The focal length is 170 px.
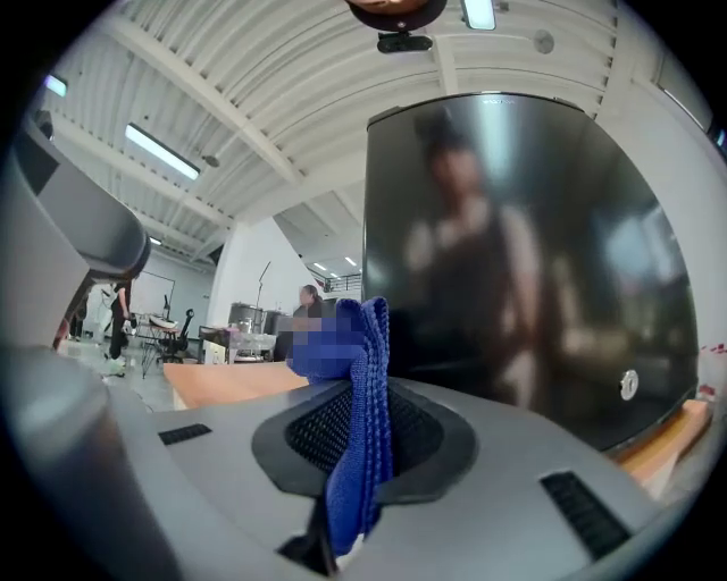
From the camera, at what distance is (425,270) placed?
0.123 metres

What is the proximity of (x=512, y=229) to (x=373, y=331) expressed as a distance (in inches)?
4.91

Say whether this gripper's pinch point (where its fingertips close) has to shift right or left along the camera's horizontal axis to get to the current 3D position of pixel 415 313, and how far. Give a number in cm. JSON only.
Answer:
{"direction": "right", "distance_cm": 4.0}

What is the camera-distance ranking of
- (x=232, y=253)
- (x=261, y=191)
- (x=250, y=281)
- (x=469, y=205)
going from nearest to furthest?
(x=469, y=205) → (x=261, y=191) → (x=232, y=253) → (x=250, y=281)

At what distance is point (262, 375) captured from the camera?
0.451 metres

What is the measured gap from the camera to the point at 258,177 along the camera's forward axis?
1.879 m

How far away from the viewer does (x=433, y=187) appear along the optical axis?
0.445 feet

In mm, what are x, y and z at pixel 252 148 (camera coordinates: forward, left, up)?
(1274, 1212, 1514)

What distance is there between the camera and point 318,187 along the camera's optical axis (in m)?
1.902

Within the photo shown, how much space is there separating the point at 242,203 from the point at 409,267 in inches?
132.10

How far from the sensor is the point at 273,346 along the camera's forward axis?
5.602 feet

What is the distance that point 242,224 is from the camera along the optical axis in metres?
2.580

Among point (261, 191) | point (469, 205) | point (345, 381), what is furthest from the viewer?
point (261, 191)

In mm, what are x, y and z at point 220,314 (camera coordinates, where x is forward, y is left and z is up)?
(2291, 2414, -367)

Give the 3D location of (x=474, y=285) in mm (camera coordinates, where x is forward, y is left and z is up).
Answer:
(105, -71, 5)

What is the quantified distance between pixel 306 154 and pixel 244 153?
2.581 feet

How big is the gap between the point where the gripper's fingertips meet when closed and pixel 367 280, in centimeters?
7.3

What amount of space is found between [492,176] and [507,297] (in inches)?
4.24

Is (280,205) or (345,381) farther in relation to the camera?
(280,205)

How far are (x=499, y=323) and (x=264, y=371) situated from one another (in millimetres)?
631

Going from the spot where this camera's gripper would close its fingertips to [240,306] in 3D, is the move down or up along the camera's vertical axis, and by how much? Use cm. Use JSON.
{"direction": "down", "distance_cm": 20.0}

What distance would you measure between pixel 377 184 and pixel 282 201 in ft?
8.544

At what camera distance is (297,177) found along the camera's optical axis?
6.081 feet

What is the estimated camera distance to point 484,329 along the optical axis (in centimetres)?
9.7

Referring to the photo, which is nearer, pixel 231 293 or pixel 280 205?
pixel 280 205

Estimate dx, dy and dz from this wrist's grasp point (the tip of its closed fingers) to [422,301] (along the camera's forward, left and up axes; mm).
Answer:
(13, -45, 47)

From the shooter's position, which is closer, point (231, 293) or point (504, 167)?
point (504, 167)
